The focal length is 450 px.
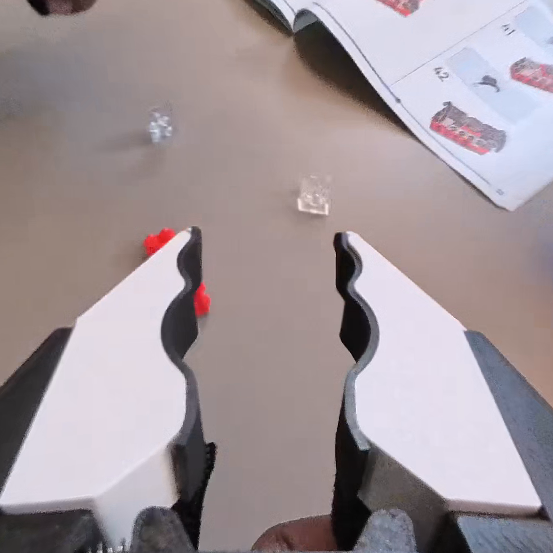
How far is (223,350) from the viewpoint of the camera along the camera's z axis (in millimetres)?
213

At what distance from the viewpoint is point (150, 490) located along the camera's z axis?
67 millimetres

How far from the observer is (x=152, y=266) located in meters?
0.112

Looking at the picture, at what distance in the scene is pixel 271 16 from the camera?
12.33 inches

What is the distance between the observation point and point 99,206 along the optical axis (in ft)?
0.835

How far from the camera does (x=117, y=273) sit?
0.772 feet

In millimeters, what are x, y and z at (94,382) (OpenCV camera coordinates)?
(-32, 19, 80)

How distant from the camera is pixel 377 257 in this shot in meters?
0.119

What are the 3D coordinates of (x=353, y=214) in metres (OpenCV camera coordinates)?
(0.040, -0.033, 0.240)

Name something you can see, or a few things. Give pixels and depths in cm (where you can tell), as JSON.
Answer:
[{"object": "booklet", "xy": [436, 41], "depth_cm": 27.2}, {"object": "red brick", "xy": [160, 241]}]

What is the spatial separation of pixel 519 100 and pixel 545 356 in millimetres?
151

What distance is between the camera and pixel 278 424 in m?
0.196
